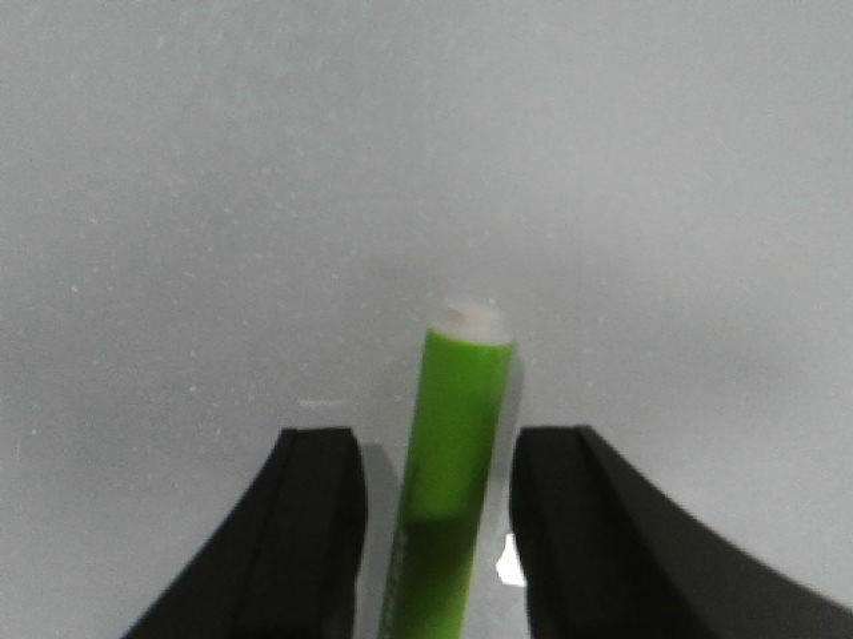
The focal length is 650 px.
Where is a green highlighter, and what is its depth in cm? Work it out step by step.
Location: (469, 346)
Opposite edges: (405, 466), (485, 481)
Span in pixels = √((485 − 405)² + (481 − 466)²) = 81 px
Actual span ≈ 1.4 cm
Distance = focal length × actual span ÷ span in pixels = 650 × 1.4 ÷ 81 = 11.2 cm
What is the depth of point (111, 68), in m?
0.120
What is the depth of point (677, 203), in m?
0.120
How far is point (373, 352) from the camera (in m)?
0.124
